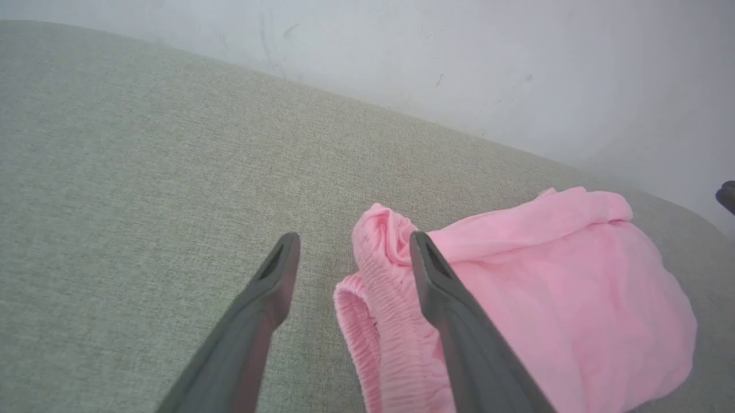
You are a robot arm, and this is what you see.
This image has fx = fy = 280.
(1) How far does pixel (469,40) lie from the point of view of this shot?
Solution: 15.4 inches
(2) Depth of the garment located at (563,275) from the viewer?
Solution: 8.0 inches
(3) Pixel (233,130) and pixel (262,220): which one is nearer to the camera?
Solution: Pixel (262,220)
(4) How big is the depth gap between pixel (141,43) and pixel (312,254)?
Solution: 3.7 inches
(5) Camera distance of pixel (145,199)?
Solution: 6.8 inches
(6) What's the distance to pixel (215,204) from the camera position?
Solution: 7.2 inches
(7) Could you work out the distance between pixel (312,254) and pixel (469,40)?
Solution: 15.3 inches
